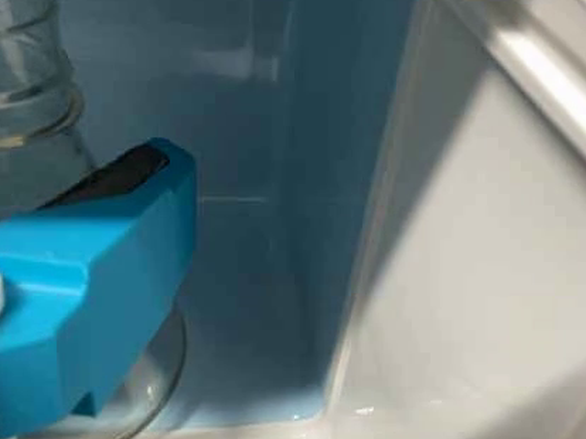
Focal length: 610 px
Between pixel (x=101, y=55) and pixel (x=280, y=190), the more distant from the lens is pixel (x=280, y=190).
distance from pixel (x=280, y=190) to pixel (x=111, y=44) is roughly 95 mm
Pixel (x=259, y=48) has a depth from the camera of 259 mm.
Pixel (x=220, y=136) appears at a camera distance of 282 mm.
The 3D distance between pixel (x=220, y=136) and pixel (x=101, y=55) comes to 58 mm.
